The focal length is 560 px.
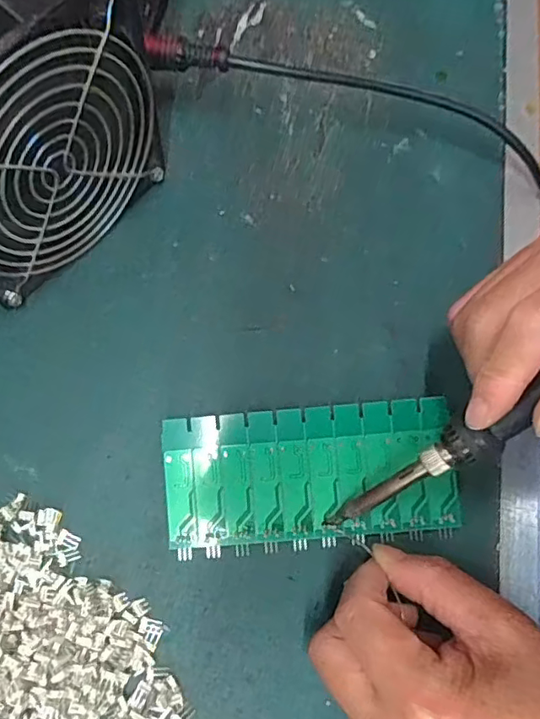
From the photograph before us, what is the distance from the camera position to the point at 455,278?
31.9 cm

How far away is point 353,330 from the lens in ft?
1.016

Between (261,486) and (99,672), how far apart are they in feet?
0.370

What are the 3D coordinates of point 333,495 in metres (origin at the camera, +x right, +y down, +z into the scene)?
(0.030, 0.067, 0.268)

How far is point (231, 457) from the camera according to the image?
0.879ft

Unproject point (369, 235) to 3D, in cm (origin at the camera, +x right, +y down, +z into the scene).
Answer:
(5.2, -6.3, 32.9)

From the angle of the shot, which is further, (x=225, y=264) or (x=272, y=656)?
(x=225, y=264)

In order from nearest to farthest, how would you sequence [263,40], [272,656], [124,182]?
[272,656], [124,182], [263,40]

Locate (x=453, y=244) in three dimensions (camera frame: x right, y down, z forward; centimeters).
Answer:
(9.5, -5.7, 32.8)

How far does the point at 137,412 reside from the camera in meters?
0.288

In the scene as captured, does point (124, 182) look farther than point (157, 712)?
Yes

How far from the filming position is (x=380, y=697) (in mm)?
192

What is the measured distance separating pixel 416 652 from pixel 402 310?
0.581ft

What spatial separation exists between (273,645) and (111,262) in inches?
8.54

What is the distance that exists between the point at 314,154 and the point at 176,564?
9.51 inches

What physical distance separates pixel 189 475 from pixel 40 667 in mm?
110

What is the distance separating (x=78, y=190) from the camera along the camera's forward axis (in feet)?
0.913

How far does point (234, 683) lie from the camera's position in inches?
9.41

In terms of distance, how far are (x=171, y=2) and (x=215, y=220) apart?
5.93 inches

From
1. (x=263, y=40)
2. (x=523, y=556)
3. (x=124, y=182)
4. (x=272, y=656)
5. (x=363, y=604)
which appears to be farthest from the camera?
(x=263, y=40)

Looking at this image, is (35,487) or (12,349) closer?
(35,487)

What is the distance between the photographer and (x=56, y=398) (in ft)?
0.937

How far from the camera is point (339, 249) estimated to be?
32.5 centimetres
